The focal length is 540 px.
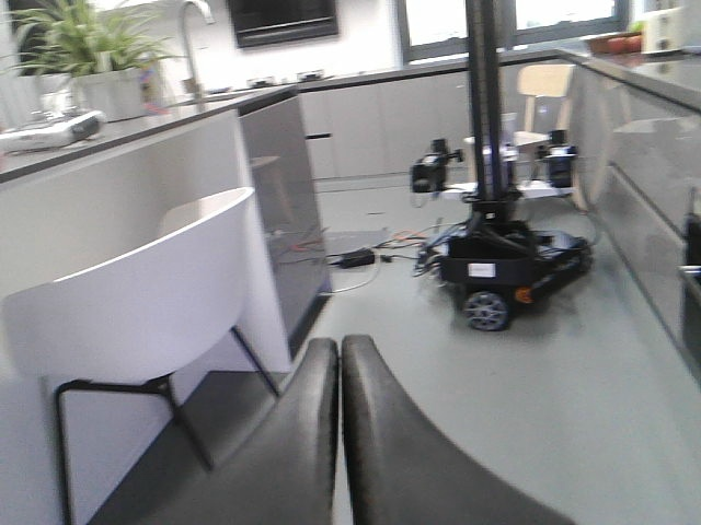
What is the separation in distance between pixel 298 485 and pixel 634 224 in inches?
85.85

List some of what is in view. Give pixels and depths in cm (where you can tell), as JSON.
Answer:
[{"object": "green plant", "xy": [77, 38], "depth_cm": 153.0}, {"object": "grey end panel", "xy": [278, 197]}, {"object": "white shell chair", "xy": [144, 294], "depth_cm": 87.9}]

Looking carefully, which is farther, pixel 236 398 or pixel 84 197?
pixel 236 398

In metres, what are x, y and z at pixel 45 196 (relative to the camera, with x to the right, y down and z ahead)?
(-0.653, -0.096, 1.227)

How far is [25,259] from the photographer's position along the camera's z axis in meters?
1.163

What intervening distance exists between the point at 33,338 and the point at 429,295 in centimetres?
170.0

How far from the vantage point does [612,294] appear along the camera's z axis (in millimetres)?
2117

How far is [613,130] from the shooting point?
2090mm

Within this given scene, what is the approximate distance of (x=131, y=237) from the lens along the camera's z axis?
1.518m

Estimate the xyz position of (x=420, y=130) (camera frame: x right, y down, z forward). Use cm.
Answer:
(62.5, -81.7, 407.9)

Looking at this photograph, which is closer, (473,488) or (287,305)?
(473,488)

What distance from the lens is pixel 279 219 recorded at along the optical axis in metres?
1.817

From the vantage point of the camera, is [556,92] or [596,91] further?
[556,92]

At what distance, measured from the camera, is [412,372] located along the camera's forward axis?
182.2 centimetres

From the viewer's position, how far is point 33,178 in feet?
3.005

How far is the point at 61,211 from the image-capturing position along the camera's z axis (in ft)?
4.178

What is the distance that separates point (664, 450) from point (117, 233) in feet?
4.918

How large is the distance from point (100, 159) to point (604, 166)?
211.8 centimetres
